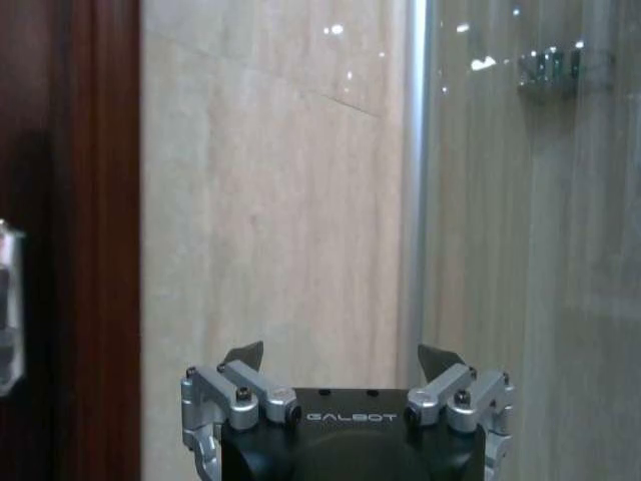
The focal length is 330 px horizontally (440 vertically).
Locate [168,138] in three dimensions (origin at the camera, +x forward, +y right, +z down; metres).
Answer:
(0.385, -0.184, -0.096)

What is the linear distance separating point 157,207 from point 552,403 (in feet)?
1.99

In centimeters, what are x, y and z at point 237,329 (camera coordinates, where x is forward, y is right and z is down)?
(45.4, -12.0, 8.8)

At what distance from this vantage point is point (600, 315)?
46.2 centimetres

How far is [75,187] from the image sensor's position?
0.33 m

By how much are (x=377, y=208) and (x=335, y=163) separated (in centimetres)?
12.6

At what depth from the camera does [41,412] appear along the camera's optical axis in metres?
0.39

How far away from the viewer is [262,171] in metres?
0.47

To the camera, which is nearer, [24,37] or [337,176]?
[24,37]

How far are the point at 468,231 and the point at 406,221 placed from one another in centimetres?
12.3

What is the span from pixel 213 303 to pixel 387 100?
1.440 ft

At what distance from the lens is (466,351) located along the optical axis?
604 mm

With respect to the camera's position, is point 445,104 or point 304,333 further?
point 445,104

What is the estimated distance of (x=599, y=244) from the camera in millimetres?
465

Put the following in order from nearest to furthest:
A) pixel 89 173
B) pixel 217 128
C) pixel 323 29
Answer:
pixel 89 173 < pixel 217 128 < pixel 323 29

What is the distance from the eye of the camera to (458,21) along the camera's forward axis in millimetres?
622

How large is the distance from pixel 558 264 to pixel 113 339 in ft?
2.01

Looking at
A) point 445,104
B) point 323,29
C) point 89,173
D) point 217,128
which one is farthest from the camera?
point 445,104

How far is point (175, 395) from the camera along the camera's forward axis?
15.93 inches

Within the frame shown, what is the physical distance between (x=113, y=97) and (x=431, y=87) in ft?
1.85

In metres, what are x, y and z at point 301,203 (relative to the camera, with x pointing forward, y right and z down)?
(0.516, -0.034, -0.050)

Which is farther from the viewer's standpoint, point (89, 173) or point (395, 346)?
point (395, 346)

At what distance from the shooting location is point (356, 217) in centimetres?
59.8
